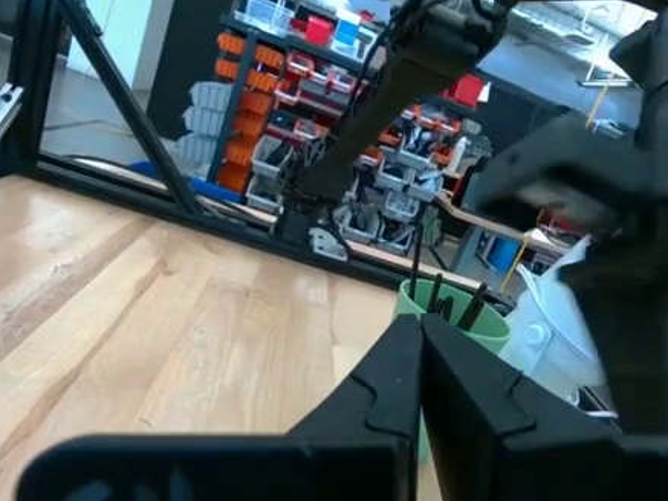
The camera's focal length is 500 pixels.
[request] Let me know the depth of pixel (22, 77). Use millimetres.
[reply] 610 mm
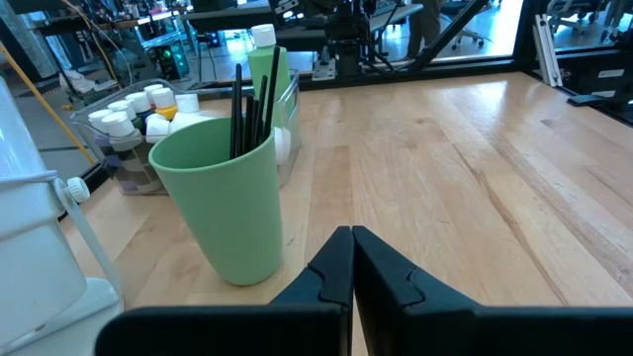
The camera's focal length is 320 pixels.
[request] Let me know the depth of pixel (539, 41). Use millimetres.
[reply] 605 mm
